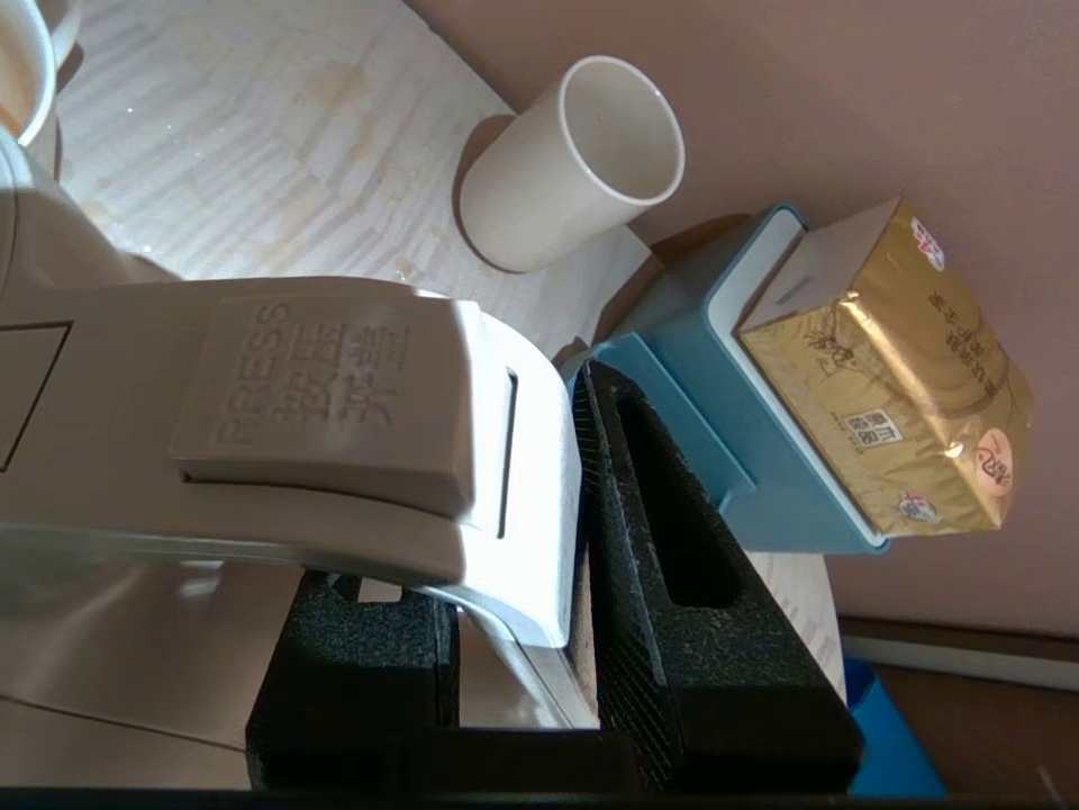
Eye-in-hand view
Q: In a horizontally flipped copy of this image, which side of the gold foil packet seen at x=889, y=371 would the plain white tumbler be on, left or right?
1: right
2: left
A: 1: right
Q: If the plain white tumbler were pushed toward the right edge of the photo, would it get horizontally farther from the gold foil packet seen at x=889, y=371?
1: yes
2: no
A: 2: no
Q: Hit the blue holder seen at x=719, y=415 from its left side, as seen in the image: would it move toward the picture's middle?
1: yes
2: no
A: 2: no
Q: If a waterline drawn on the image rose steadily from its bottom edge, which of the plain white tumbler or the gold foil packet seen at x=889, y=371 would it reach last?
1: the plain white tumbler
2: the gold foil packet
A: 1: the plain white tumbler
